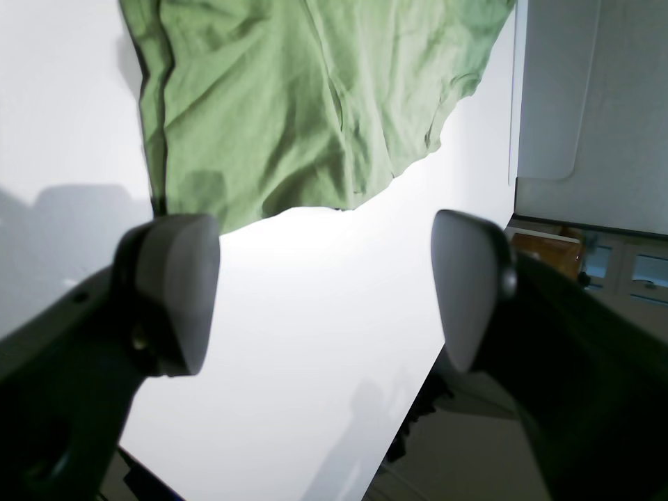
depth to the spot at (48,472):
0.059 m
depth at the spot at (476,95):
0.537 m
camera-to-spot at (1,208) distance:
0.142 m
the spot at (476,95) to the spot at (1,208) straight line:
0.550 m
